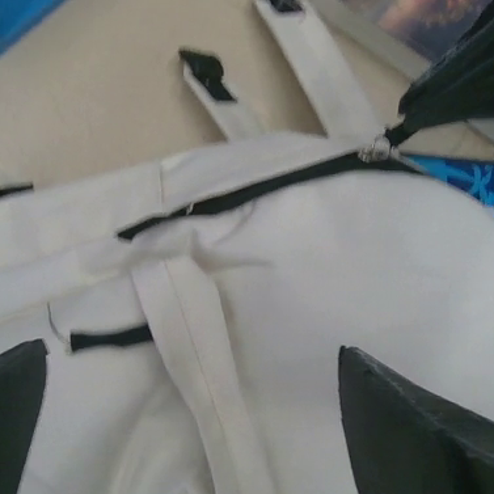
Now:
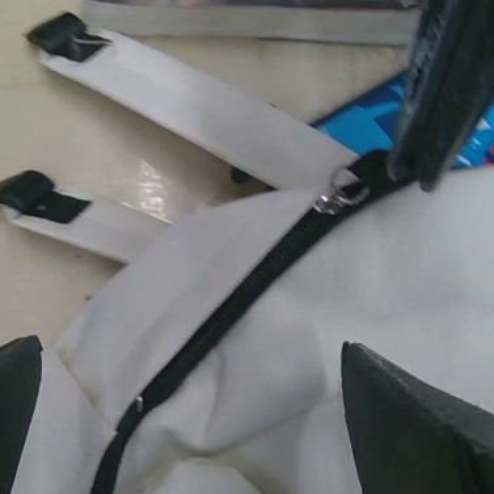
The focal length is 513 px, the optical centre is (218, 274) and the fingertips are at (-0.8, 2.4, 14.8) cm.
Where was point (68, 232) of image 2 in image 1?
[212, 105]
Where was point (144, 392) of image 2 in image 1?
[196, 204]
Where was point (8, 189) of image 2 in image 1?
[196, 57]
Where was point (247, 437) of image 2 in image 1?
[239, 262]
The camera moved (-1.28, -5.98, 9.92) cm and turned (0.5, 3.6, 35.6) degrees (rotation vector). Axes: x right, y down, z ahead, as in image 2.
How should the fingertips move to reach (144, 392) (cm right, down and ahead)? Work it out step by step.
Same point in image 1: (196, 204)
Lens distortion: small
With the camera's turn undone = (196, 204) rotated by (-0.5, -3.6, -35.6) degrees = (130, 244)
Shift in y = 244 - 392 = -148 px
Pixels from centre = 244 - 274 = -30 px
Depth = (focal length * move down - pixels from centre * move ahead) / shift = (513 * (-5.98) - (-30) * 9.92) / (-148) = (-3067.74 - (-297.6)) / (-148) = -2770.14 / (-148) = 18.7 cm
Right of the camera = (x - centre x) * depth / focal length = (144 - 218) * 18.7 / 513 = -2.7 cm
Down from the camera = (y - centre y) * depth / focal length = (392 - 274) * 18.7 / 513 = 4.3 cm
From the fingertips = (right, down, depth) - fingertips = (-2.7, 4.3, 18.7) - (-0.8, 2.4, 14.8) = (-1.9, 1.9, 3.9) cm
If I closed now, would that point be between the fingertips? no
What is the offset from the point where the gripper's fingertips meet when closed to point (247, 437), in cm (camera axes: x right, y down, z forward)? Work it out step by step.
Same point in image 1: (239, 262)
Lens distortion: small
With the camera's turn undone = (239, 262) rotated by (-0.5, -3.6, -35.6) degrees = (199, 266)
Shift in y = 266 - 437 = -171 px
Pixels from centre = 266 - 274 = -8 px
Depth = (focal length * move down - pixels from centre * move ahead) / shift = (513 * (-5.98) - (-8) * 9.92) / (-171) = (-3067.74 - (-79.36)) / (-171) = -2988.38 / (-171) = 17.5 cm
Right of the camera = (x - centre x) * depth / focal length = (247 - 218) * 17.5 / 513 = 1.0 cm
Down from the camera = (y - centre y) * depth / focal length = (437 - 274) * 17.5 / 513 = 5.6 cm
From the fingertips = (right, down, depth) - fingertips = (1.0, 5.6, 17.5) - (-0.8, 2.4, 14.8) = (1.8, 3.2, 2.7) cm
If I closed now, would that point be between the fingertips? no
